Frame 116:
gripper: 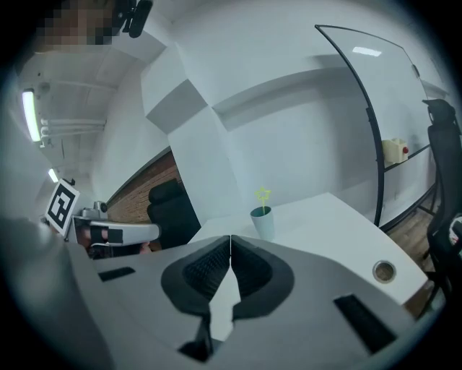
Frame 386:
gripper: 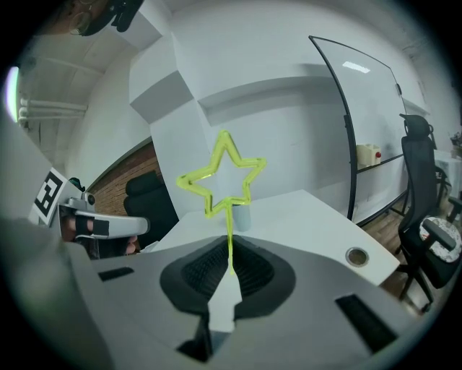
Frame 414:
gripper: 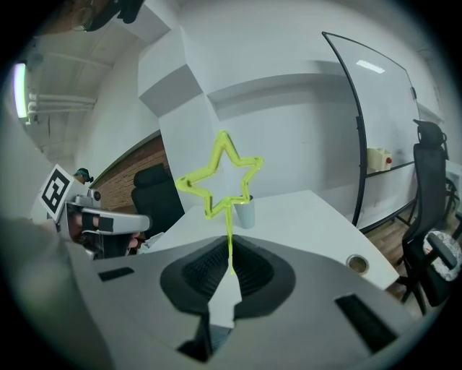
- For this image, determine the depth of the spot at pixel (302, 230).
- 12 in
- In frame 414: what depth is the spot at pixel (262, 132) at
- 28 in
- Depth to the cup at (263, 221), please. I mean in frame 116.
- 13 in
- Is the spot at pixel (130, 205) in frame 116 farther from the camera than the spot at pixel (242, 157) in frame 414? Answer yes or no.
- yes
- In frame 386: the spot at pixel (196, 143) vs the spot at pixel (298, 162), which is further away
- the spot at pixel (298, 162)
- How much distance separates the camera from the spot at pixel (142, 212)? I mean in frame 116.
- 57 in
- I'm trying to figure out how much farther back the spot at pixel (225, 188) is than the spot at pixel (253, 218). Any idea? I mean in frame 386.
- 12 in
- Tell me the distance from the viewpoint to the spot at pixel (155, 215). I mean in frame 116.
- 34 in
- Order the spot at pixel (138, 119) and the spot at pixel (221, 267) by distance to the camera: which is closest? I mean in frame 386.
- the spot at pixel (221, 267)
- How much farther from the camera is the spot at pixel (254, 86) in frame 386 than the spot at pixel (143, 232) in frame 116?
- 17 in
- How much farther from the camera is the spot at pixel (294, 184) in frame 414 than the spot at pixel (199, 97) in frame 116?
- 9 in
